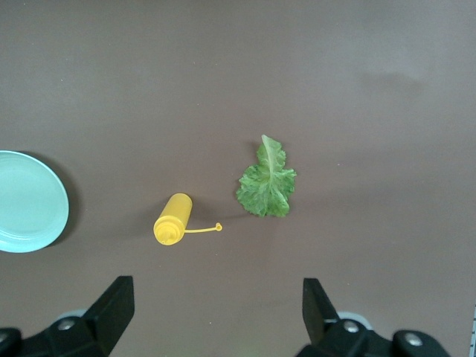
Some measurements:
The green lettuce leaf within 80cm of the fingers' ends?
yes
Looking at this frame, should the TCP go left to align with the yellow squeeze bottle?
yes
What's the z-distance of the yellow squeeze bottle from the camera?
about 42.7cm
